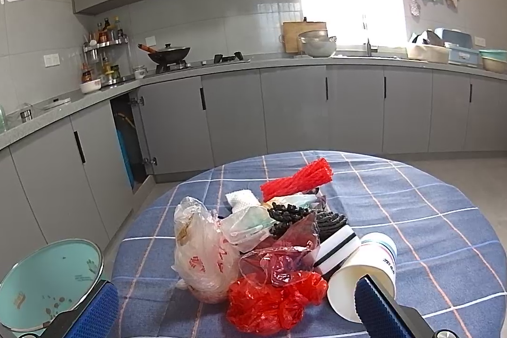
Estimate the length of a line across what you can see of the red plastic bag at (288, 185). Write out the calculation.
True span ≈ 10.7 cm
Edge pixels: (263, 197), (330, 167)
Span in the image = √((330 - 263)² + (197 - 167)²) = 73 px
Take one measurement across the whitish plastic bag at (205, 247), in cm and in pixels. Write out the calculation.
True span ≈ 5.9 cm
Edge pixels: (173, 268), (224, 236)
Span in the image = √((224 - 173)² + (268 - 236)²) = 60 px
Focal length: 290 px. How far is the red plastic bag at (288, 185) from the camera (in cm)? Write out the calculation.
Distance = focal length × true span / span in the image = 290 × 10.7 / 73 = 42.5 cm
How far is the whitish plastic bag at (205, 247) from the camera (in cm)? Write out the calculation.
Distance = focal length × true span / span in the image = 290 × 5.9 / 60 = 28.5 cm
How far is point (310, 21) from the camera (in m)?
1.912
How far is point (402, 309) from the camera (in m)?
0.077
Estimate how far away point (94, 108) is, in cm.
126.0
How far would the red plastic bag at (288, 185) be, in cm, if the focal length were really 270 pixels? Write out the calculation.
Distance = focal length × true span / span in the image = 270 × 10.7 / 73 = 39.6 cm
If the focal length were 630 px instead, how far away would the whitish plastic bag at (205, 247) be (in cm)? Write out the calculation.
Distance = focal length × true span / span in the image = 630 × 5.9 / 60 = 62.0 cm
